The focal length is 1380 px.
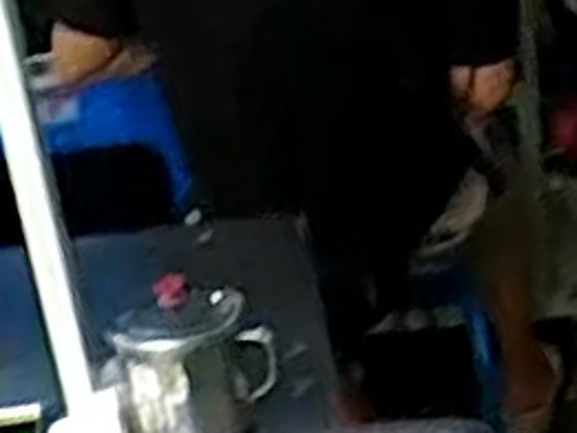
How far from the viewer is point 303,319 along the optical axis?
52.71 inches

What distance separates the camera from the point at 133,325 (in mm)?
1038

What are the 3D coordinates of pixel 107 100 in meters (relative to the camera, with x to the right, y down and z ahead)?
(-0.279, -0.179, 2.177)

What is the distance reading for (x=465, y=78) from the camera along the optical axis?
1.739 meters

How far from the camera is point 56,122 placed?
2.231 metres

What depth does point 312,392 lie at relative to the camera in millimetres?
1173

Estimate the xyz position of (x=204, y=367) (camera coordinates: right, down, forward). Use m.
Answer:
(-0.062, 0.113, 1.036)

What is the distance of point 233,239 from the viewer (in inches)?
53.54

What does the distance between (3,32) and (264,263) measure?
1.559ft

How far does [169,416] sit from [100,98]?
4.039ft

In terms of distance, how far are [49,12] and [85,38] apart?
0.683 feet

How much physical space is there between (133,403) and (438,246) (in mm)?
794

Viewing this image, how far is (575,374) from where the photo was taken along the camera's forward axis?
2613mm

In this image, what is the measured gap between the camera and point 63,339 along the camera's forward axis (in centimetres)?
104.4

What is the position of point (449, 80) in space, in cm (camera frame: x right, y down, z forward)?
(20.4, -17.2, 174.1)

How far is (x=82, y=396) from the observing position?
1.058m
